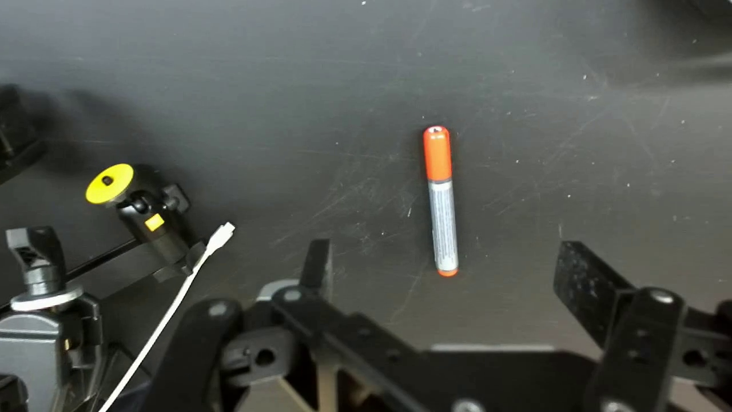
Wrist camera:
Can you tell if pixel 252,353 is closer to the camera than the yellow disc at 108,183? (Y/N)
Y
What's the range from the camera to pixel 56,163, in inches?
12.4 inches
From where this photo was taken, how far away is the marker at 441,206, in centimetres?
32.0 centimetres
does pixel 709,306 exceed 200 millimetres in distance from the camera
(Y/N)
Y
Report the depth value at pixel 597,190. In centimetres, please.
33.3 centimetres
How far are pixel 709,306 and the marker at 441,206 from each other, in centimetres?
29.3 centimetres
